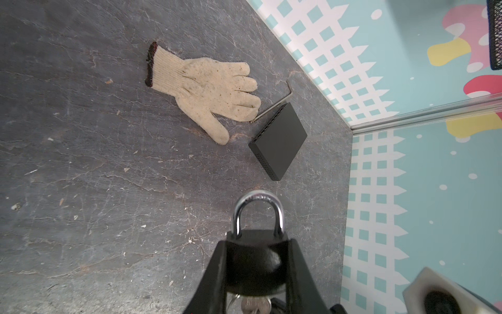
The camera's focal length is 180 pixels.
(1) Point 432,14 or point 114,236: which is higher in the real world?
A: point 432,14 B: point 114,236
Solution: A: point 432,14
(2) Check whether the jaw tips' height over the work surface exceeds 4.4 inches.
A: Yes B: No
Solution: A: Yes
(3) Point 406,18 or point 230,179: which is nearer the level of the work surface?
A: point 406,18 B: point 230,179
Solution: B: point 230,179
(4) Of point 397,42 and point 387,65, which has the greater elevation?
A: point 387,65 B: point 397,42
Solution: B: point 397,42
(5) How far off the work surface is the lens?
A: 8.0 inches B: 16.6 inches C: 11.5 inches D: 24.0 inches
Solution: C: 11.5 inches
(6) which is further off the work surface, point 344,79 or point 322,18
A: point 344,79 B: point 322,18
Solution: B: point 322,18
